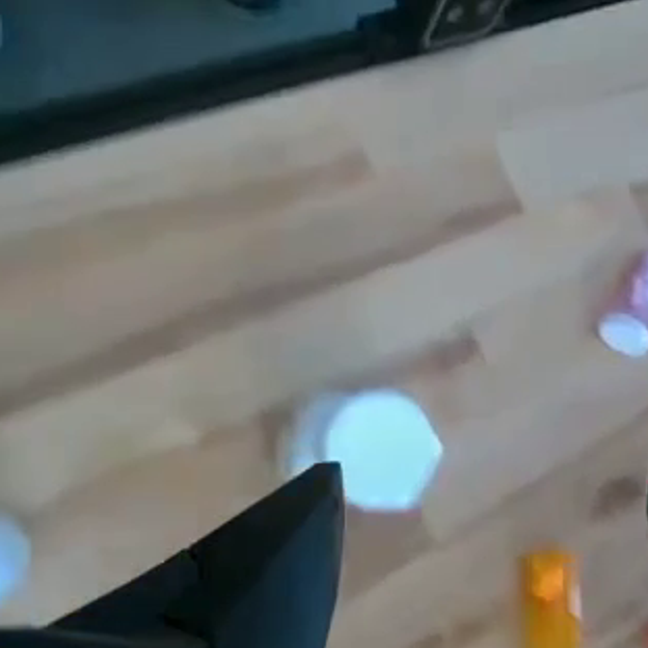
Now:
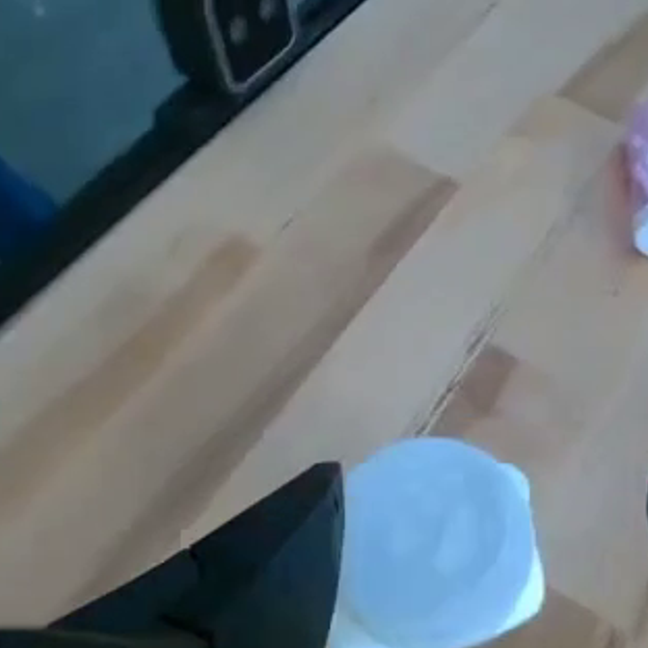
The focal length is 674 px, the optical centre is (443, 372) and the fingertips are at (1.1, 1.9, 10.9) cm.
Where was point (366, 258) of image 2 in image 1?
[437, 224]
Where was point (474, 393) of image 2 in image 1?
[444, 358]
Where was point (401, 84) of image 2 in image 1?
[536, 107]
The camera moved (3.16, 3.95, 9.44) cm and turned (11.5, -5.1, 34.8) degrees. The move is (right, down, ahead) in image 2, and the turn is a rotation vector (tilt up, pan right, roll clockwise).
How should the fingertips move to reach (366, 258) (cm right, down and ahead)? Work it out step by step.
Same point in image 1: (437, 224)
Lens distortion: small
Corrected for the turn = (437, 224) rotated by (-11.5, 5.1, -34.8) degrees = (451, 365)
Parallax in y = 365 - 258 = 107 px
Pixels from centre = 365 - 372 = -7 px
Depth = (focal length · move down - pixels from centre · move ahead) / parallax = (674 · 3.95 - (-7) · 9.44) / 107 = (2662.3 - (-66.08)) / 107 = 2728.38 / 107 = 25.5 cm
Right of the camera = (x - centre x) · depth / focal length = (366 - 443) · 25.5 / 674 = -2.9 cm
Down from the camera = (y - centre y) · depth / focal length = (258 - 372) · 25.5 / 674 = -4.3 cm
Offset = (right, down, depth) - fingertips = (-2.9, -4.3, 25.5) - (1.1, 1.9, 10.9) = (-4.0, -6.2, 14.6) cm
Between the fingers? no
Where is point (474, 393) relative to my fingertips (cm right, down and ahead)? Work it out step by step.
Same point in image 1: (444, 358)
Lens distortion: small
Corrected for the turn = (444, 358) rotated by (-11.5, 5.1, -34.8) degrees = (533, 471)
Parallax in y = 471 - 393 = 78 px
Pixels from centre = 471 - 372 = 99 px
Depth = (focal length · move down - pixels from centre · move ahead) / parallax = (674 · 3.95 - 99 · 9.44) / 78 = (2662.3 - 934.56) / 78 = 1727.74 / 78 = 22.2 cm
Right of the camera = (x - centre x) · depth / focal length = (474 - 443) · 22.2 / 674 = 1.0 cm
Down from the camera = (y - centre y) · depth / focal length = (393 - 372) · 22.2 / 674 = 0.7 cm
Offset = (right, down, depth) - fingertips = (1.0, 0.7, 22.2) - (1.1, 1.9, 10.9) = (-0.1, -1.2, 11.3) cm
Between the fingers? no
